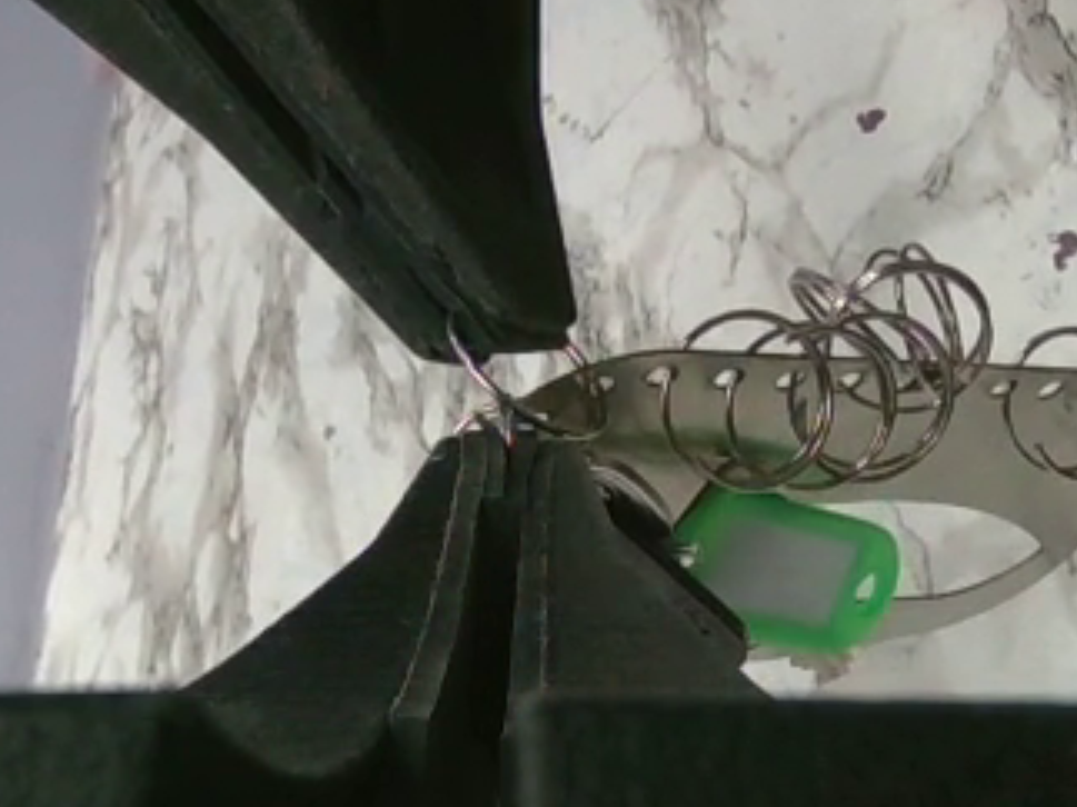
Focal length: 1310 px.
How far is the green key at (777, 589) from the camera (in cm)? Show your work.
Real size ≈ 2.2 cm
Endpoints: (762, 650), (800, 505)
Size in the image = √((800 − 762)² + (650 − 505)²) = 150 px
Distance from the camera = focal length × real size ÷ size in the image = 1310 × 2.2 ÷ 150 = 19.2 cm
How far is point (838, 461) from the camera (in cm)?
18.0
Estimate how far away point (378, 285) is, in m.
0.153
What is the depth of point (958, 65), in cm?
35.8
